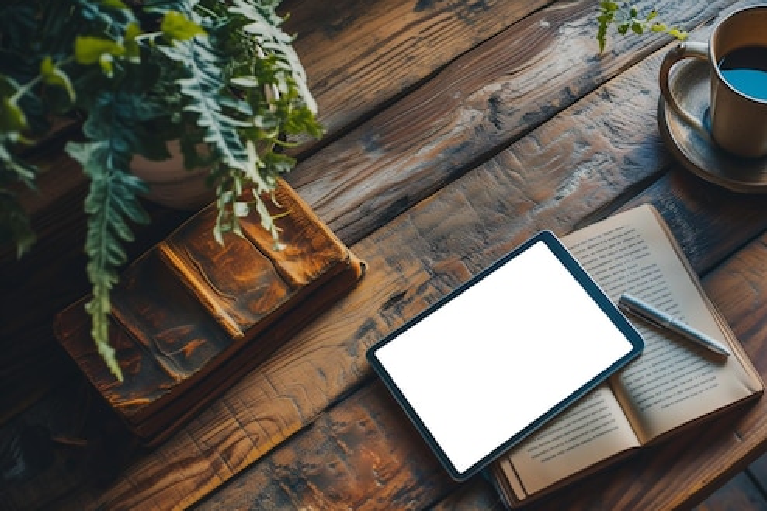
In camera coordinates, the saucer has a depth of 122.0 cm.
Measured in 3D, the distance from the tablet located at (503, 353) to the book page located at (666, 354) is 14.3 cm.
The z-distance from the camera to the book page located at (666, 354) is 116.1 cm.
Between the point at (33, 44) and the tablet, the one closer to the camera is the point at (33, 44).
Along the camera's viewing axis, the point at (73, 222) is 121.6 cm out.
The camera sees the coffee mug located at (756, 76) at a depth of 119.9 cm.
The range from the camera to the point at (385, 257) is 121.8 cm.
